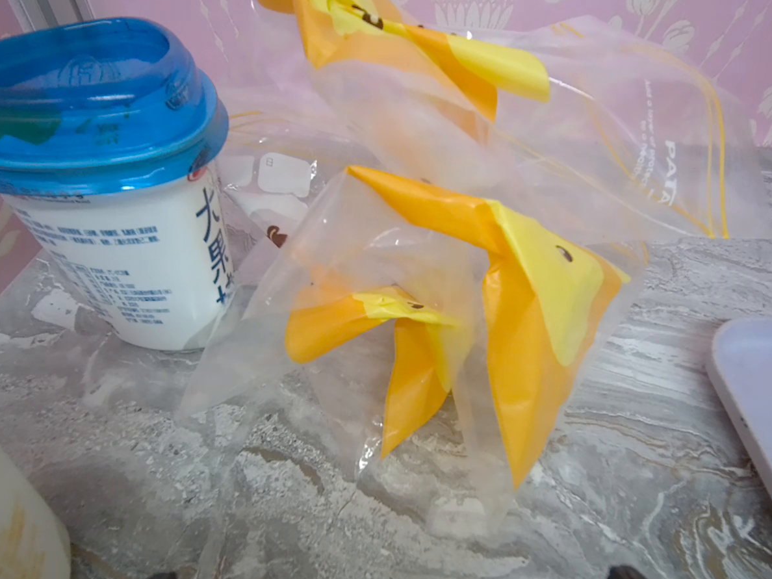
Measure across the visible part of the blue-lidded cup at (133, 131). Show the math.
True span ≈ 8.6 cm
Opposite edges: (37, 237), (195, 64)
Span in pixels = √((195 − 37)² + (237 − 64)²) = 234 px
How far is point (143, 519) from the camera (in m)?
0.16
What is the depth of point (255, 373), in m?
0.20
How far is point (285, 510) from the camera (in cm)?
16.7
